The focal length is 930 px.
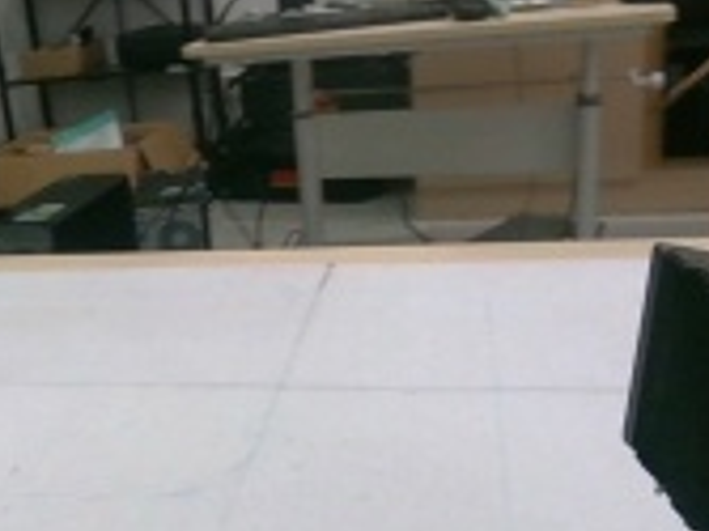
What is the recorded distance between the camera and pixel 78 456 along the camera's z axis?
0.288m

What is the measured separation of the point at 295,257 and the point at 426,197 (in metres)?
2.291

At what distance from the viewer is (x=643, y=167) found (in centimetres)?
254.6

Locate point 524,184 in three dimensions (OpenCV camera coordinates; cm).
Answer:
(45.4, -22.4, 267.6)

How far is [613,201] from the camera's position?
2.573m

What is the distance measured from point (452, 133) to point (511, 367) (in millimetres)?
1659

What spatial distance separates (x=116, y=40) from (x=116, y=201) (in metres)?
1.371

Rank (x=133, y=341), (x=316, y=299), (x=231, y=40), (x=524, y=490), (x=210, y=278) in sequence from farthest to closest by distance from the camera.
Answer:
1. (x=231, y=40)
2. (x=210, y=278)
3. (x=316, y=299)
4. (x=133, y=341)
5. (x=524, y=490)

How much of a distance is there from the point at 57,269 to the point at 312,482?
0.832ft

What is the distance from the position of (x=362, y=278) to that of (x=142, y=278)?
0.110 metres

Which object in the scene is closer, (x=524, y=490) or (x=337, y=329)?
(x=524, y=490)

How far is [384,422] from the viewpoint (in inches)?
11.87

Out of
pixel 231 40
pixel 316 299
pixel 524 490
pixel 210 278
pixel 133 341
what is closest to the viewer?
pixel 524 490

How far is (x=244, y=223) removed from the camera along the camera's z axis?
2.600 m

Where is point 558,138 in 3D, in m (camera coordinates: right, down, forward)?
(0.395, -0.255, 1.944)

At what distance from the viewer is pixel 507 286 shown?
0.410 metres

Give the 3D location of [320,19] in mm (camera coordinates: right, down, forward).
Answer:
(-66, -438, 1655)

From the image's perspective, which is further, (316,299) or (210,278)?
(210,278)

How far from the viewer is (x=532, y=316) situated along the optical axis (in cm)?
37.9

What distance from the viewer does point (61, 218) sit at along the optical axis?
1.640m

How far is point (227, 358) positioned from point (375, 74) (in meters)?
2.318

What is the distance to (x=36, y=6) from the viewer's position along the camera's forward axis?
128.20 inches
